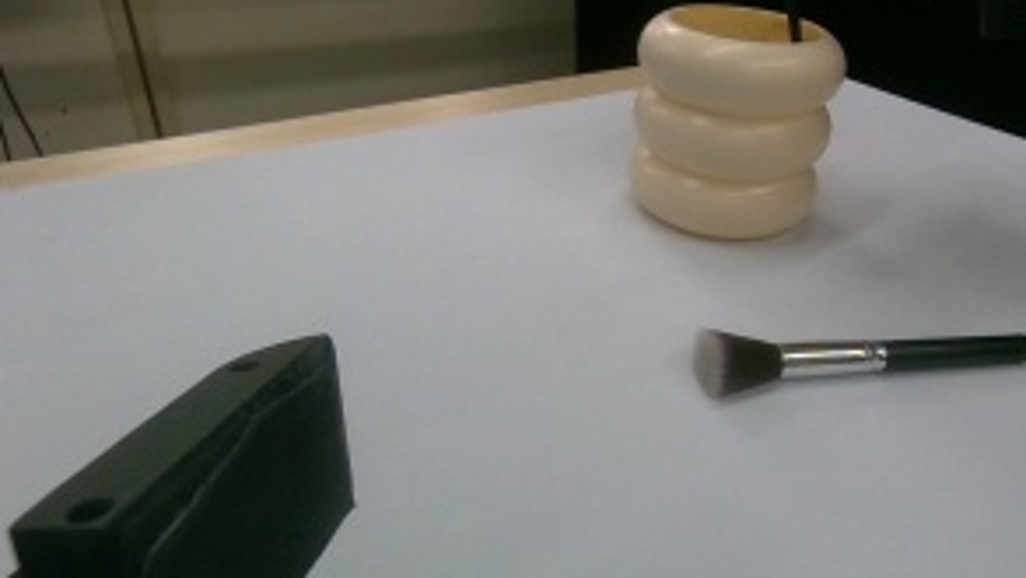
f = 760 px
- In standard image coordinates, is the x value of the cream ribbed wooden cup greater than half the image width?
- Yes.
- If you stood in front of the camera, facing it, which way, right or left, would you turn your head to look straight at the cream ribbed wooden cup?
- Left.
